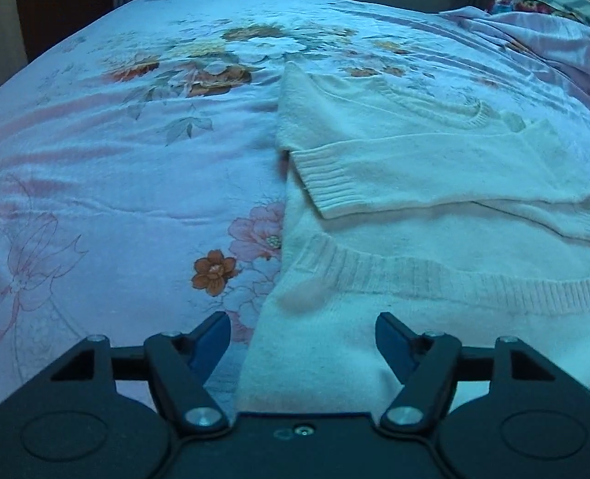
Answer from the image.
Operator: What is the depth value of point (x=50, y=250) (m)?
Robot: Close to 0.224 metres.
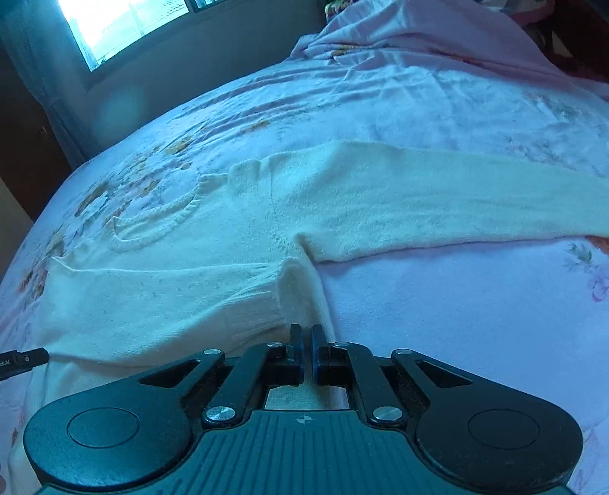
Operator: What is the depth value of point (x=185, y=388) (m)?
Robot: Close to 0.064 metres.
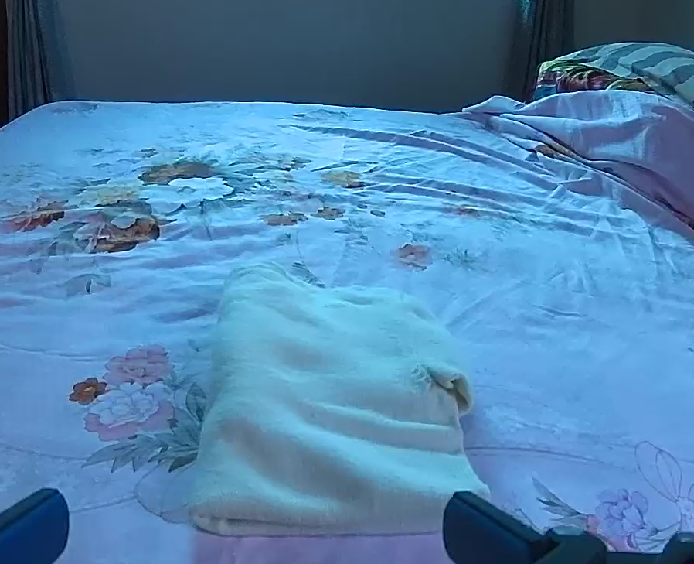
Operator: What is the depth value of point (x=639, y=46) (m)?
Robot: Close to 1.235 metres.
